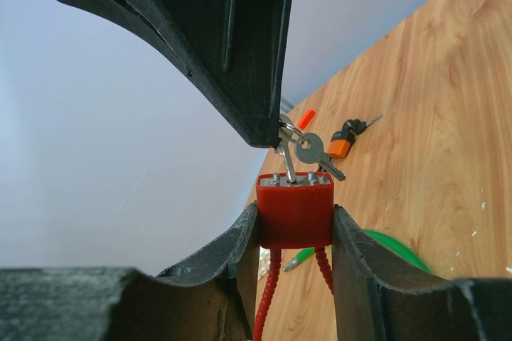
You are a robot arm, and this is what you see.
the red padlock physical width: 32 mm.
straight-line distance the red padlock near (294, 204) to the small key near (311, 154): 26 mm.
